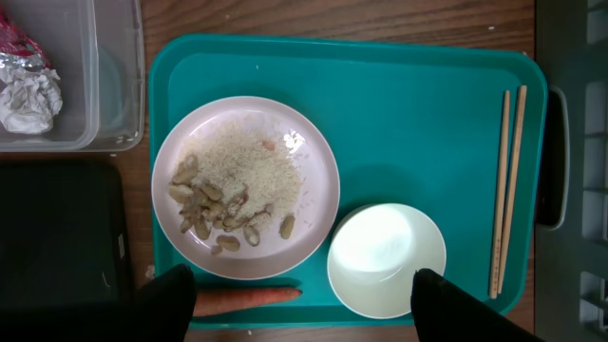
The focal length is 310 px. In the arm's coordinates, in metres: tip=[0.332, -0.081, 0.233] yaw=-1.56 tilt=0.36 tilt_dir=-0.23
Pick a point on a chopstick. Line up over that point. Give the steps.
Chopstick: at (499, 210)
Where the gripper would land: (283, 180)
Error right in the picture: about 0.245 m
Error up in the picture: about -0.036 m
Picture right, in the arm's axes = (cos(yaw), sin(yaw)) = (cos(-1.56), sin(-1.56)) = (0.011, -1.000)
Picture up, in the arm's axes = (-sin(yaw), cos(yaw)) = (1.000, 0.011)
Move = error right * picture right + error up * picture up = 0.245 * (0.011, -1.000) + (-0.036) * (1.000, 0.011) = (-0.033, -0.245) m
Goal = tip + move = (0.332, -0.081) + (-0.033, -0.245) = (0.299, -0.326) m
Distance to move = sqrt((-0.033)^2 + (-0.245)^2) = 0.247 m
Lined up before moving (within 0.02 m)? 0.247 >= 0.02, so no
